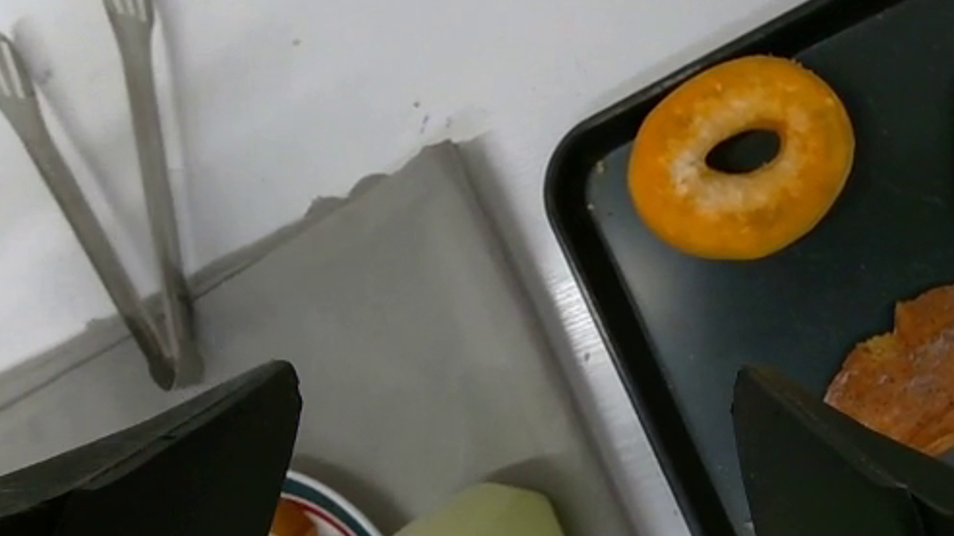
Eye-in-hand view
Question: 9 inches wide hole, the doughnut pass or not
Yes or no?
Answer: yes

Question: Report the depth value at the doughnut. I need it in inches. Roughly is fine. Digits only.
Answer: 13

